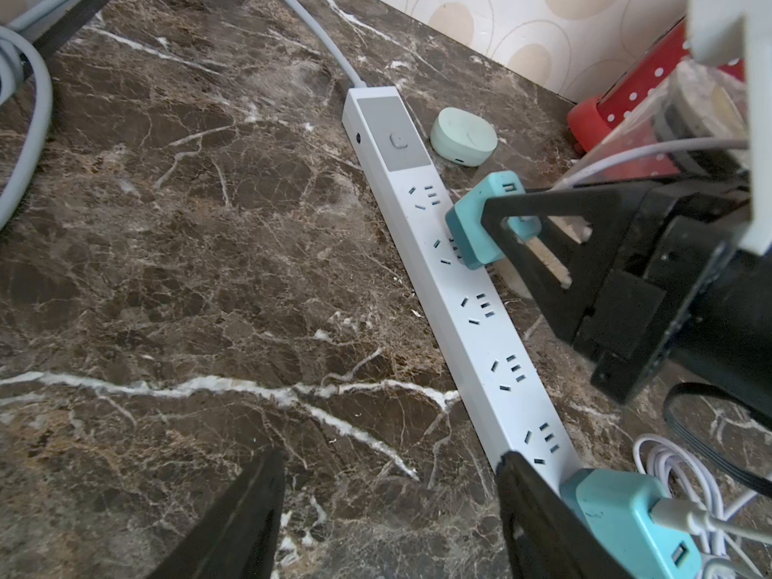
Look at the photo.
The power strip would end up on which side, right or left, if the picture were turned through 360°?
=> Right.
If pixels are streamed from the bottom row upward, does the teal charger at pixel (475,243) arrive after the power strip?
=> Yes.
